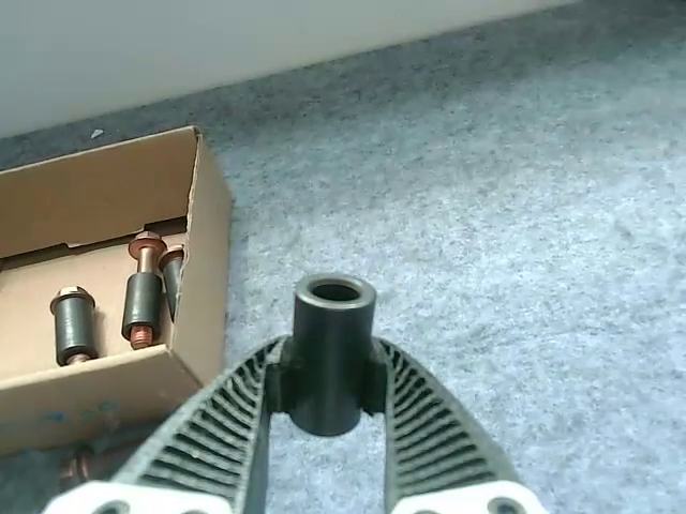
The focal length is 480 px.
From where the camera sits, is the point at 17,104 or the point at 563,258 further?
the point at 17,104

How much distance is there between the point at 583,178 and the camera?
271 millimetres

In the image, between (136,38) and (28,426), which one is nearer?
(28,426)

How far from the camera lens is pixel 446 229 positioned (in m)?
0.263

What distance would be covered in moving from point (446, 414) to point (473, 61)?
343mm

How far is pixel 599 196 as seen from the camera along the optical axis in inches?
10.22

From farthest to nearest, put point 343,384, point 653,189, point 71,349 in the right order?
1. point 653,189
2. point 71,349
3. point 343,384

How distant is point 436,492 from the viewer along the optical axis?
0.077 metres

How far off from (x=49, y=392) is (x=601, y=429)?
209 millimetres

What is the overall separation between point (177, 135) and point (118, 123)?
174 mm

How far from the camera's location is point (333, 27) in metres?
0.402

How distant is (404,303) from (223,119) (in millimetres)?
237

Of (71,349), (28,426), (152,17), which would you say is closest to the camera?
(28,426)

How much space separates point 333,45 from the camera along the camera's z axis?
413mm

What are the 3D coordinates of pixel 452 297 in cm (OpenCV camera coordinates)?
(4.7, 1.9, 23.3)

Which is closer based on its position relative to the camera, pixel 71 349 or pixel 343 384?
pixel 343 384

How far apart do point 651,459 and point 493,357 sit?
0.066 metres

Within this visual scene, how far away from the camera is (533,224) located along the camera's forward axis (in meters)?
0.255

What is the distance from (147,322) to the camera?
0.773 feet

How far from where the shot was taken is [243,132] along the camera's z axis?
0.366 metres

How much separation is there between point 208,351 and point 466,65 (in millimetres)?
290

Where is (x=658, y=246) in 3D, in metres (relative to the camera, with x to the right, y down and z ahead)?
(0.145, -0.005, 0.232)

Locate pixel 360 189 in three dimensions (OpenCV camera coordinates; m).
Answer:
(0.003, -0.042, 0.299)
